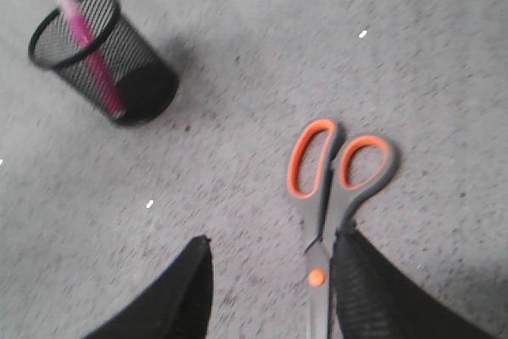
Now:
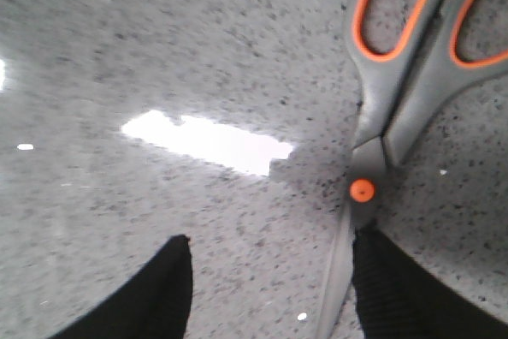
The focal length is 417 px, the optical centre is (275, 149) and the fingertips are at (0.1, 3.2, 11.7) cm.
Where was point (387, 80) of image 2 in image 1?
[313, 206]
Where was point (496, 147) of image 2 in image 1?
[392, 233]
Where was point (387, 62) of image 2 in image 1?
[311, 196]
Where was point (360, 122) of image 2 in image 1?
[305, 234]
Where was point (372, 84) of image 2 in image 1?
[306, 210]
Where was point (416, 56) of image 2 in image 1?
[327, 191]
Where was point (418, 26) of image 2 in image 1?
[322, 175]
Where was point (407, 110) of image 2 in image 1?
[329, 220]
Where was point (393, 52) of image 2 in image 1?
[313, 190]
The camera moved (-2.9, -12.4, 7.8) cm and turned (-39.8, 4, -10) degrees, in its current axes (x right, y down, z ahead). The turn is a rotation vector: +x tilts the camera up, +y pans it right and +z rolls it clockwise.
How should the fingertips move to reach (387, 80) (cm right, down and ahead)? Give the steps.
Match in image 1: (313, 206)
Lens distortion: small
Without the rotation = (313, 206) rotated by (39.8, -4, 10) degrees = (303, -105)
Disparity in y = -105 - 80 = -185 px
Pixels from centre = -105 - 149 = -254 px
Depth = (focal length · move down - pixels from centre · move ahead) / disparity = (417 · (-12.4) - (-254) · 7.8) / (-185) = (-5170.8 - (-1981.2)) / (-185) = -3189.6 / (-185) = 17.2 cm
Right of the camera = (x - centre x) · depth / focal length = (387 - 275) · 17.2 / 417 = 4.6 cm
Down from the camera = (y - centre y) · depth / focal length = (80 - 149) · 17.2 / 417 = -2.8 cm
From the fingertips = (right, down, depth) - fingertips = (4.6, -2.8, 17.2) - (0.1, 3.2, 11.7) = (4.5, -6.0, 5.5) cm
Is that point where the fingertips would close? no
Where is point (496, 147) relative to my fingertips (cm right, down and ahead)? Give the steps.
Match in image 1: (392, 233)
Lens distortion: small
Without the rotation = (392, 233) rotated by (39.8, -4, 10) degrees = (380, -54)
Disparity in y = -54 - 147 = -201 px
Pixels from centre = -54 - 149 = -203 px
Depth = (focal length · move down - pixels from centre · move ahead) / disparity = (417 · (-12.4) - (-203) · 7.8) / (-201) = (-5170.8 - (-1583.4)) / (-201) = -3587.4 / (-201) = 17.8 cm
Right of the camera = (x - centre x) · depth / focal length = (496 - 275) · 17.8 / 417 = 9.4 cm
Down from the camera = (y - centre y) · depth / focal length = (147 - 149) · 17.8 / 417 = -0.1 cm
From the fingertips = (right, down, depth) - fingertips = (9.4, -0.1, 17.8) - (0.1, 3.2, 11.7) = (9.3, -3.3, 6.1) cm
Is that point where the fingertips would close? no
